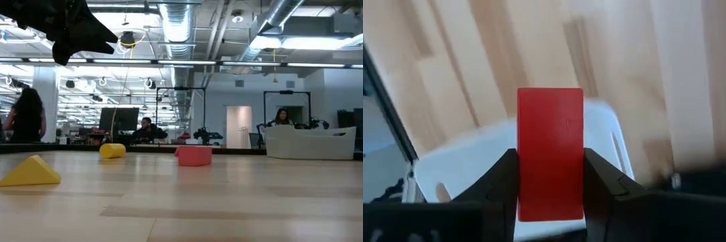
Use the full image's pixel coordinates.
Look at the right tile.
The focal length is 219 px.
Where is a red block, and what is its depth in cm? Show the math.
Pixel: (550, 128)
Edges: (549, 88), (550, 220)
Apparent span = √((550 - 549)² + (220 - 88)²) = 132 px
Real span ≈ 5.9 cm
Depth = focal length · real span / apparent span = 219 · 5.9 / 132 = 9.8 cm
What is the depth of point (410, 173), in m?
0.299
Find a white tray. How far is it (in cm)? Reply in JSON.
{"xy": [465, 161], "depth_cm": 21.7}
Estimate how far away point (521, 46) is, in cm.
24.1
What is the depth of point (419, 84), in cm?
26.8
